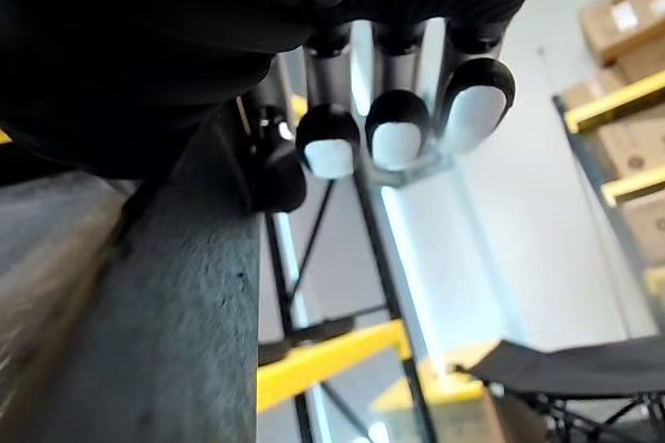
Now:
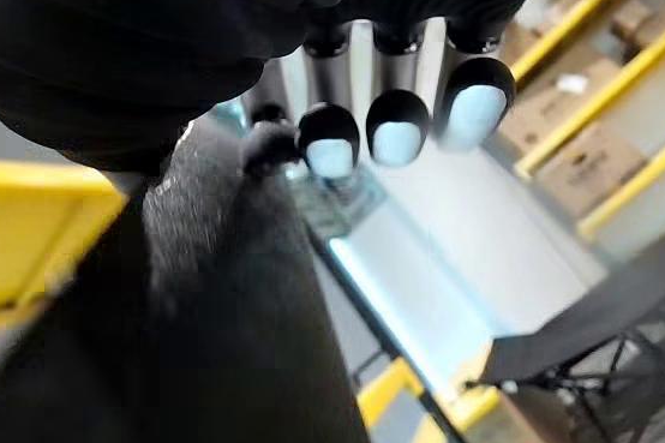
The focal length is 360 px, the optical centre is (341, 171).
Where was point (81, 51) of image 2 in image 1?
on the gripper
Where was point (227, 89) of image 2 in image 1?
on the gripper
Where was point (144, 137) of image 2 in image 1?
on the gripper
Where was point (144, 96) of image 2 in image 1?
on the gripper
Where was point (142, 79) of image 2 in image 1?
on the gripper
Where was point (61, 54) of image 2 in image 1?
on the gripper
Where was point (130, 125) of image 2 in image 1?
on the gripper
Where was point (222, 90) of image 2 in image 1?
on the gripper
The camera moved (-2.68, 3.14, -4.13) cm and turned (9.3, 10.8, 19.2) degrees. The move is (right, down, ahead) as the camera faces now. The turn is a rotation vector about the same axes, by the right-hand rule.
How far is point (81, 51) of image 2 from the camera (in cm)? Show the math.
In image 1: it moves with the camera, so can't triangulate
Depth ≈ 5.2 cm
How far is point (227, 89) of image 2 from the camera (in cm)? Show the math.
In image 1: it moves with the camera, so can't triangulate
Depth ≈ 6.9 cm
